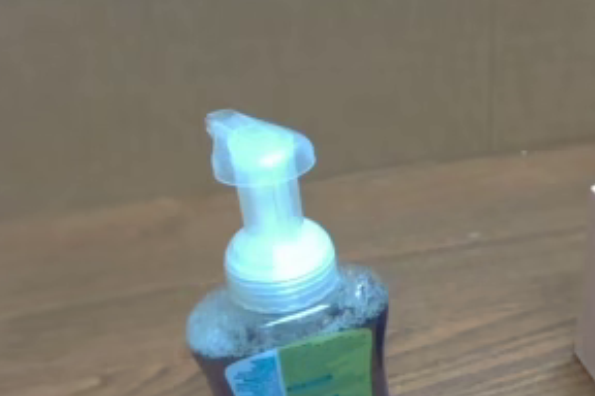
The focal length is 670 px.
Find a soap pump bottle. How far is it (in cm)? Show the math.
Location: (286, 328)
Opposite edges: (189, 319), (386, 303)
Size in the image = √((386 − 189)² + (319 − 303)²) = 198 px
Real size ≈ 7.8 cm
Distance from the camera = focal length × real size ÷ size in the image = 670 × 7.8 ÷ 198 = 26.4 cm
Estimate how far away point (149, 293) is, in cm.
46.9
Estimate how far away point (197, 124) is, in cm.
58.2
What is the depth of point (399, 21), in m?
0.568
